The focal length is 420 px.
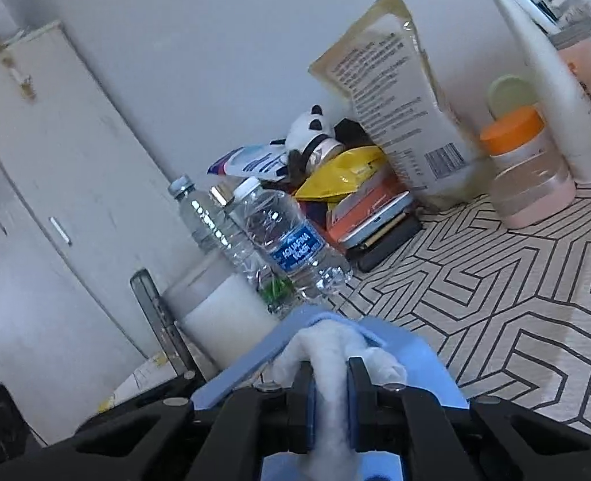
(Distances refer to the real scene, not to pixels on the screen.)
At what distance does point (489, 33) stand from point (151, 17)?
0.69 metres

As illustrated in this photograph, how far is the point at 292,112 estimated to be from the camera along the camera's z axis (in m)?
0.70

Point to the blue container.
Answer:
[417,365]

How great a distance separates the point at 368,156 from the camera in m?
0.50

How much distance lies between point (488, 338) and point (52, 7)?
1.39 m

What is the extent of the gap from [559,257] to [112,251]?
1.03m

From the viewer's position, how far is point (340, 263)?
449 mm

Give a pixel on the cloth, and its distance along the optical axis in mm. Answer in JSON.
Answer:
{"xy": [328, 360], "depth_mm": 124}

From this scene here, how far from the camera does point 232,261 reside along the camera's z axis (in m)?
0.45

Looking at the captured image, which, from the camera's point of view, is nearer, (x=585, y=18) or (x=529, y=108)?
(x=585, y=18)

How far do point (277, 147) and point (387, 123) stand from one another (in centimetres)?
29.0

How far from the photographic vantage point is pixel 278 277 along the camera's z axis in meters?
0.49

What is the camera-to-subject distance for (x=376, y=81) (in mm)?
411

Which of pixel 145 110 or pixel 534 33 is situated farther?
pixel 145 110

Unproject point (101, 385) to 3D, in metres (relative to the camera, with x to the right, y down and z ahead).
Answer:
(-0.490, 0.347, 0.943)

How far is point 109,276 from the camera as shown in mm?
1018

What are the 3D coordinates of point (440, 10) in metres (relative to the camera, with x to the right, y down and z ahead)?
(0.158, -0.267, 0.420)

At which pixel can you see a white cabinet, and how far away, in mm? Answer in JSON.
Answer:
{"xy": [21, 199], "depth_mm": 911}

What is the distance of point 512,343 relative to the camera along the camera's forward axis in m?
0.20

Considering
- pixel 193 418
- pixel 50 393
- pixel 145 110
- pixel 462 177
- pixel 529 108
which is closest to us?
pixel 193 418
